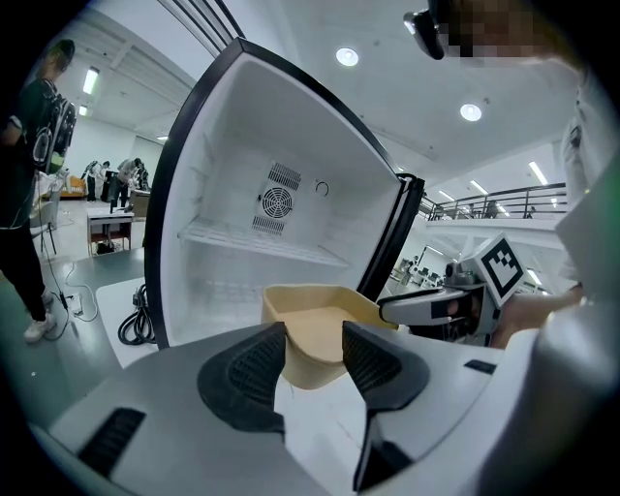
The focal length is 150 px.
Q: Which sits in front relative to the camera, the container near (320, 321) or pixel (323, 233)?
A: container near (320, 321)
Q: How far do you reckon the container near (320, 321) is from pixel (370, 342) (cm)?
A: 10.1
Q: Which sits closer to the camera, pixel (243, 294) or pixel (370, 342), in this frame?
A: pixel (370, 342)
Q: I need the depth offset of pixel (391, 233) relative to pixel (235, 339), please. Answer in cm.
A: 25.5
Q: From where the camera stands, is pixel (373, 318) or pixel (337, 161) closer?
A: pixel (373, 318)
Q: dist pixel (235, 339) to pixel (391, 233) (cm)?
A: 35.2
